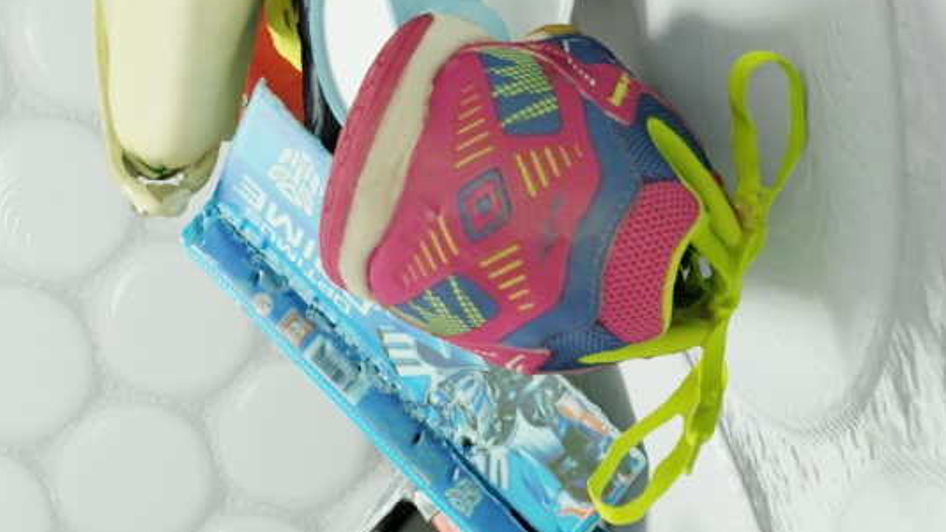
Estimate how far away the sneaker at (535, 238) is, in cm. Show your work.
Edges: (763, 51), (611, 525)
Physical size parallel to the image plane ≈ 13.3 cm
Size in pixels = √((763 - 611)² + (525 - 51)²) = 498 px
Focal length ≈ 1620 px
Depth = focal length × physical size / size in pixels = 1620 × 13.3 / 498 = 43.3 cm
